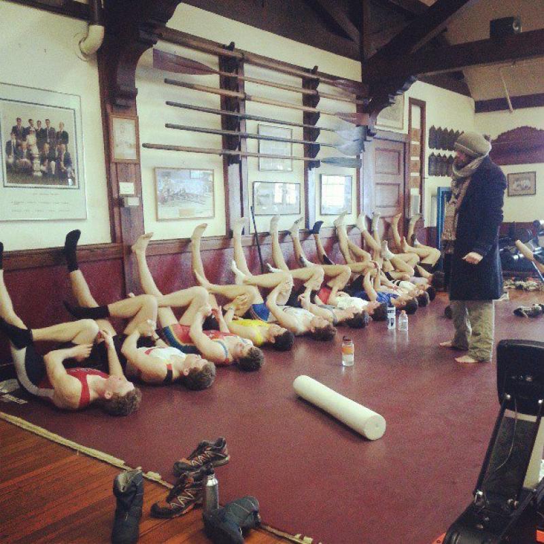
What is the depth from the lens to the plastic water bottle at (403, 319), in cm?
535.2
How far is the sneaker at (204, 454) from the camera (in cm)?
251.6
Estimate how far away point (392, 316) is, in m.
5.43
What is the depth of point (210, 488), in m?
2.06
